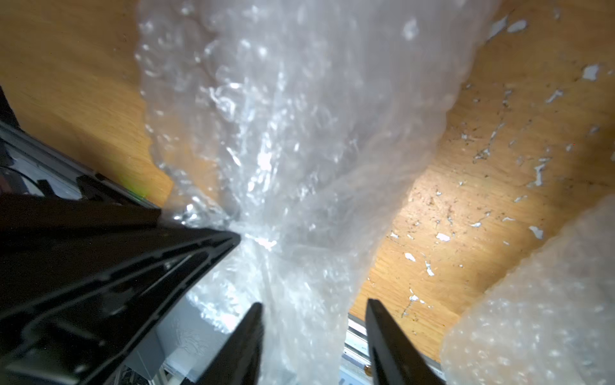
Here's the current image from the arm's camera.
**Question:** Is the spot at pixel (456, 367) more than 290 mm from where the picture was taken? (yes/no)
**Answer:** No

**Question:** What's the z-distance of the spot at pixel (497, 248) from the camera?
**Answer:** About 141 mm

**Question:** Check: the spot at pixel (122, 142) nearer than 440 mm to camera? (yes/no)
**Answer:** Yes

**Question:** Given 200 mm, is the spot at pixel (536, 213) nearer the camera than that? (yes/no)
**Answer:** Yes

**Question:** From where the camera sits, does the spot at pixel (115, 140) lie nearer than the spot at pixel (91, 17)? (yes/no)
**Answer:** No

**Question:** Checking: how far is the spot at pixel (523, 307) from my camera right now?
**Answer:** About 110 mm

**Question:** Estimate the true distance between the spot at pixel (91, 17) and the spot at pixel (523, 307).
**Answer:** About 369 mm

